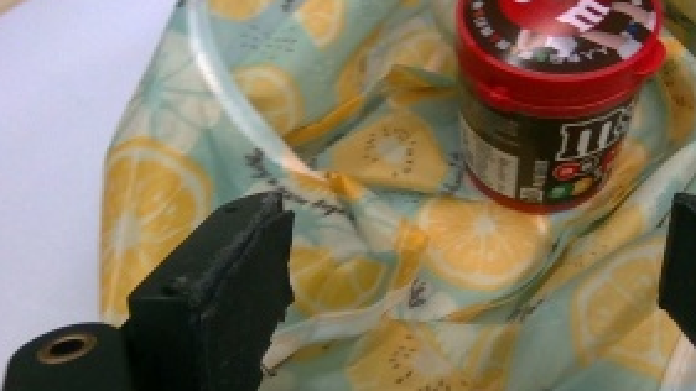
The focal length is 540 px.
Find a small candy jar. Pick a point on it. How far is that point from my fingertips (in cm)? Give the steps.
Where the fingertips would meet: at (474, 226), depth ≈ 11.4 cm
Small candy jar: at (553, 80), depth ≈ 15.3 cm
Forward = object depth − fingertip depth = 15.3 − 11.4 = 3.9 cm
Right of the fingertips ≈ 2.6 cm
Down from the fingertips ≈ -3.9 cm
Straight-line distance = √(forward² + right² + down²) = √(3.9² + 2.6² + (-3.9)²) = 6.1 cm
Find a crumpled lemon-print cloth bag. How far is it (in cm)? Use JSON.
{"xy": [424, 303], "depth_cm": 19.5}
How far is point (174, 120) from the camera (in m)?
0.16
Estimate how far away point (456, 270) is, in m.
0.20
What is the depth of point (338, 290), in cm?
13.8
